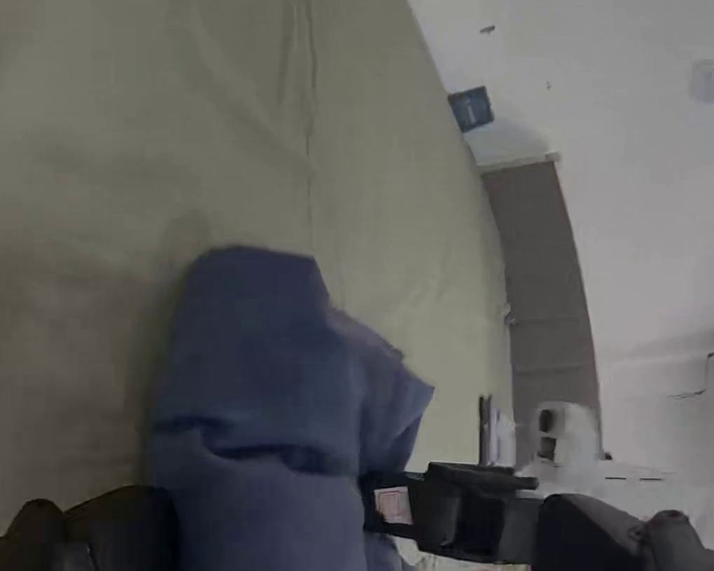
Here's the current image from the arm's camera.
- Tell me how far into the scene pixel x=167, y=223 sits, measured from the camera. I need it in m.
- 0.131 m
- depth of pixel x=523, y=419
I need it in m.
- 1.066 m
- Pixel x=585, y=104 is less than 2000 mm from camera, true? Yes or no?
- Yes
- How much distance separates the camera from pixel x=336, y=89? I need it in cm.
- 28.9 cm
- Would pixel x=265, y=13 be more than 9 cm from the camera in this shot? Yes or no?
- Yes
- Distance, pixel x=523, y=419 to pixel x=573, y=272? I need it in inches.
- 20.1 in
